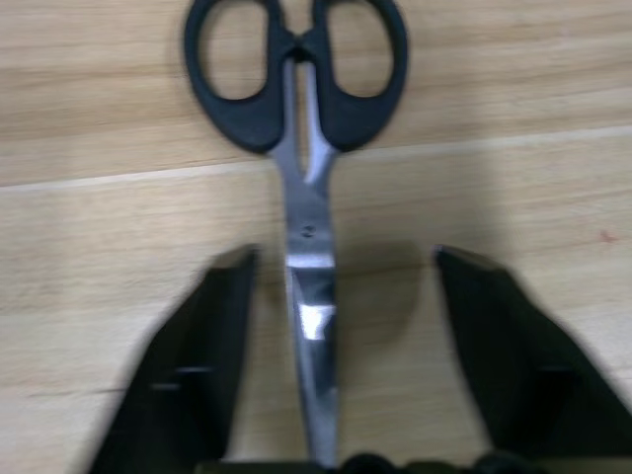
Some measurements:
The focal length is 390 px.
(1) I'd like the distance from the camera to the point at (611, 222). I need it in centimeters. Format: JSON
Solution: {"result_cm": 12.6}
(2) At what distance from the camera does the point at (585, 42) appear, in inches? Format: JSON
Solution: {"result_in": 5.2}
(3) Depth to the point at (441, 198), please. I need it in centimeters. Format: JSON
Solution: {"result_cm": 12.3}
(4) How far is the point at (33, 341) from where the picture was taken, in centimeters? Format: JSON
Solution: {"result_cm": 11.1}
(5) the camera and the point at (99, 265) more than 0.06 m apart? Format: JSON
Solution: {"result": true}
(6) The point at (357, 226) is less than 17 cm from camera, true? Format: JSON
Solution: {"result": true}
